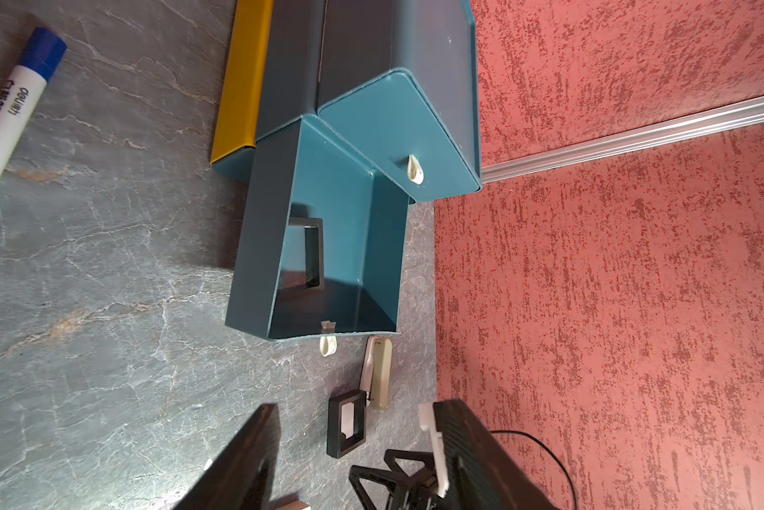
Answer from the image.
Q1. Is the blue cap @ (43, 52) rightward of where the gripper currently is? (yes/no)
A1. no

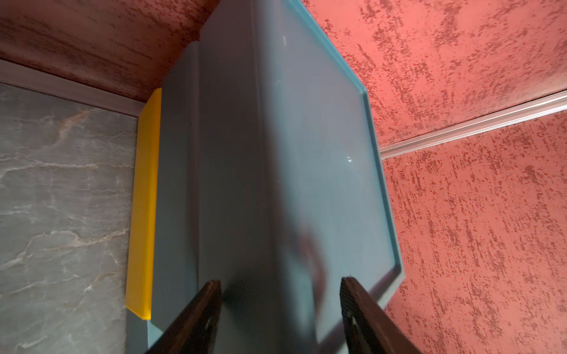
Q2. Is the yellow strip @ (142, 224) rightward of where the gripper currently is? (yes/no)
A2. no

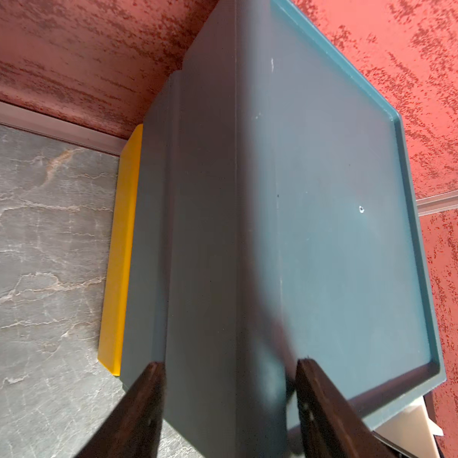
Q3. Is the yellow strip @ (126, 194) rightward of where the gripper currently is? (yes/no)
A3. no

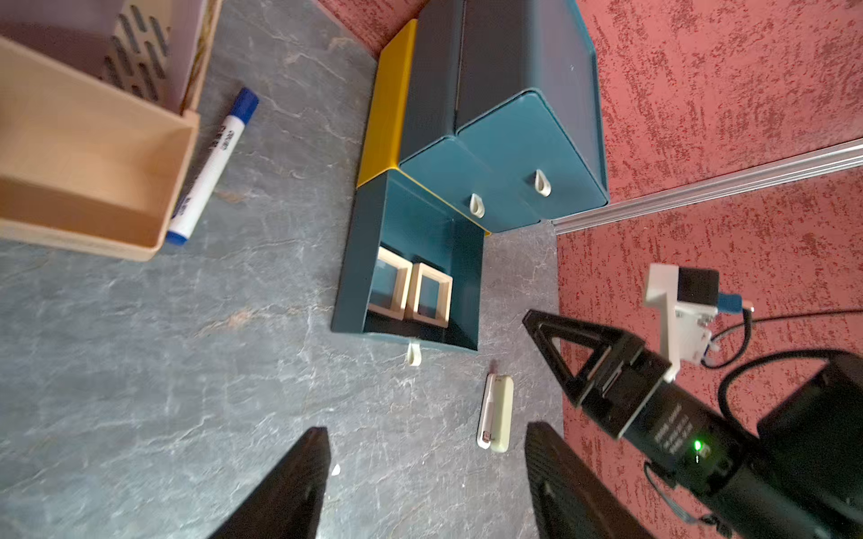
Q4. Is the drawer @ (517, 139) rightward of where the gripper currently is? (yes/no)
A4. yes

